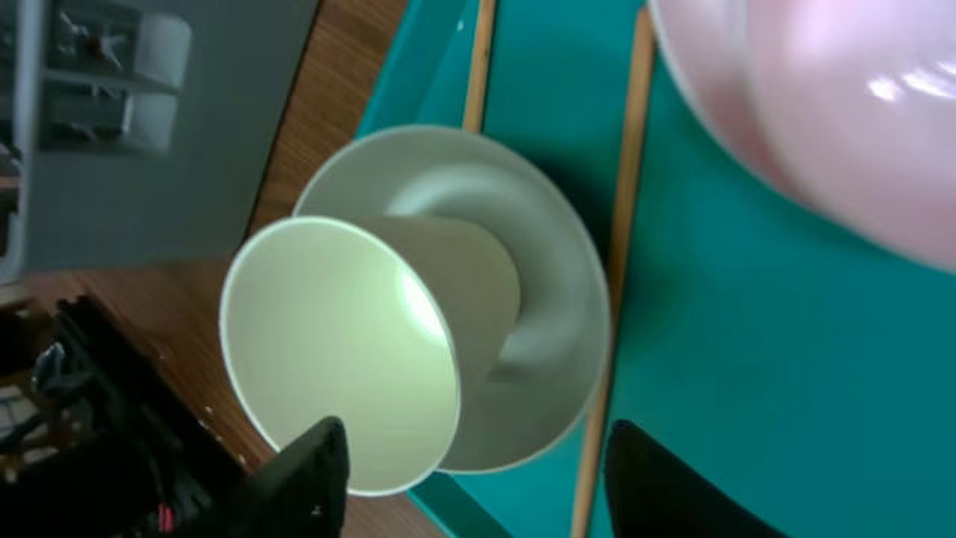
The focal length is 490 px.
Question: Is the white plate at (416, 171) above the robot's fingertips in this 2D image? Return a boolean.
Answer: true

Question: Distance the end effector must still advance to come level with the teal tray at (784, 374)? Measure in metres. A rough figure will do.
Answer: 0.06 metres

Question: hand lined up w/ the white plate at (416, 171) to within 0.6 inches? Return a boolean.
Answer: false

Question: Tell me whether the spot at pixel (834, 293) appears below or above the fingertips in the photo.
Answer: above

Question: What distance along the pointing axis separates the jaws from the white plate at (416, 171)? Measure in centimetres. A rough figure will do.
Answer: 10 centimetres

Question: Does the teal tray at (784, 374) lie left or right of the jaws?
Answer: right

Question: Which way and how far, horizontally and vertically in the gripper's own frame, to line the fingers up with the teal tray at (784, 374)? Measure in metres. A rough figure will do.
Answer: 0.10 metres right, then 0.03 metres down

